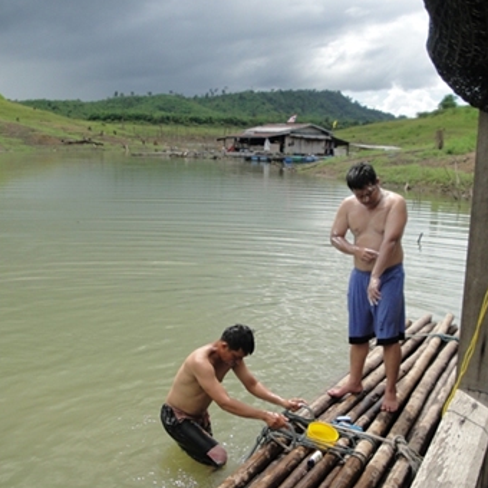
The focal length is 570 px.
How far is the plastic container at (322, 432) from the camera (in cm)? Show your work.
Opposite edges: (305, 434), (339, 434)
Real size ~ 21.3 cm
Size in the image = 339 - 305 = 34 px
Depth = focal length * real size / size in the image = 570 * 21.3 / 34 = 357.1 cm
